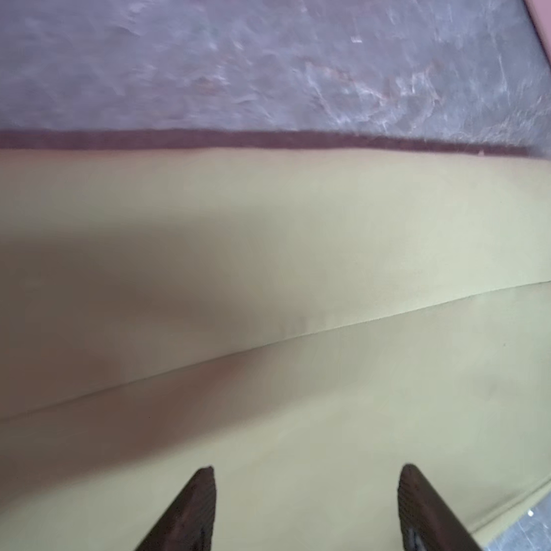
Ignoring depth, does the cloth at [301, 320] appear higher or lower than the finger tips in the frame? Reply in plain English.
In the frame, the cloth at [301, 320] appears higher than the finger tips.
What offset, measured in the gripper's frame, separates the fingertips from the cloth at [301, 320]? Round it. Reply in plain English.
Roughly 0 cm left, 1 cm up and 7 cm forward.
